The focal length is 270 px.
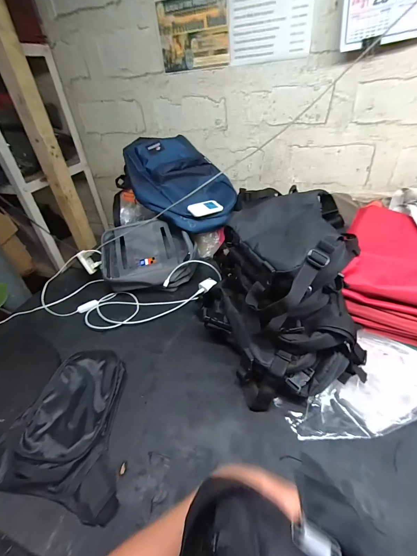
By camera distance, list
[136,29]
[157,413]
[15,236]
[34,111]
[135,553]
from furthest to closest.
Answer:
[15,236] > [136,29] > [34,111] > [157,413] > [135,553]

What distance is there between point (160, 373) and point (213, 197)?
60.4cm

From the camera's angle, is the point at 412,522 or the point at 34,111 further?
the point at 34,111

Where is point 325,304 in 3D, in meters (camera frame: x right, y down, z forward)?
(0.225, 0.050, 0.518)

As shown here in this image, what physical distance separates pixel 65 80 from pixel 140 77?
0.38 meters

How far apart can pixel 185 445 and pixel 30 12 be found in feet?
5.21

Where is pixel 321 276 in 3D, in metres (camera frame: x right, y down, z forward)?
(0.190, -0.002, 0.453)

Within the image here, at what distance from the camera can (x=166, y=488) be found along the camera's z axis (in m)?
0.44

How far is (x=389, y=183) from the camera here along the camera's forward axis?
105.4 centimetres

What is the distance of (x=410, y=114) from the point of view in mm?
912

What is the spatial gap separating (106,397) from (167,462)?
17.6 cm

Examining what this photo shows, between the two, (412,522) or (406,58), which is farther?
(406,58)

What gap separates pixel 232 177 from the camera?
1261 millimetres

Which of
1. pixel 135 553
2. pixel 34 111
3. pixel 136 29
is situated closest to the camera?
pixel 135 553

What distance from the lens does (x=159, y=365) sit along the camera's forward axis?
2.124 feet

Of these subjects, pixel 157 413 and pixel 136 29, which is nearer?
pixel 157 413

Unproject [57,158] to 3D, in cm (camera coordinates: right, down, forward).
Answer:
(-60.4, -47.9, 105.7)

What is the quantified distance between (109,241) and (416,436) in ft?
2.95

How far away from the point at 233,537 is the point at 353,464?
35.2 cm

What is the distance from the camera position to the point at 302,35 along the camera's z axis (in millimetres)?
896

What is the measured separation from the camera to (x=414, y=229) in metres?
0.75

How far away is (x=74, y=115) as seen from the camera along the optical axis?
51.31 inches

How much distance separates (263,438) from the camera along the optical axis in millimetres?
498
